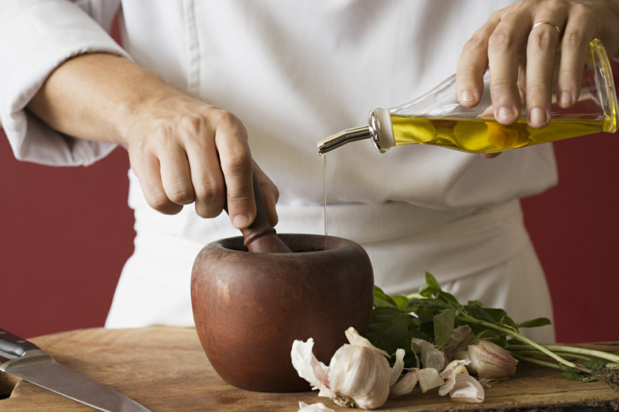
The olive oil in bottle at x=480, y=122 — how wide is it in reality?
6.1 centimeters.
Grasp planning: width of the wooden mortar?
14.1 centimeters.
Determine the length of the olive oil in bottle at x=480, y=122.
24.1 centimeters.
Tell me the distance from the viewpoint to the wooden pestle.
84.1 centimeters.
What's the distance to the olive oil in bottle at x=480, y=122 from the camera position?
84.8 centimeters.
